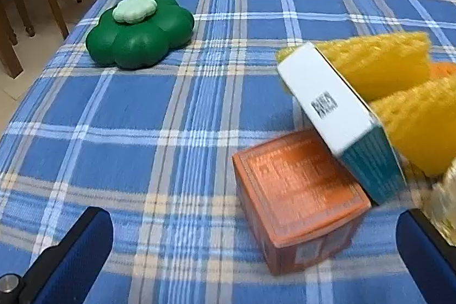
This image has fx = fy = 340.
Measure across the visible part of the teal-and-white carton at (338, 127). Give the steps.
Physical size ≈ 1.9 cm
Opposite edges: (323, 140), (366, 105)
Size in the image = sqrt((366 - 323)^2 + (140 - 105)^2) = 55 px
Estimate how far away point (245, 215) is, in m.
0.17
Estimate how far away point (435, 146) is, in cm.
13.9
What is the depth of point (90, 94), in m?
0.24
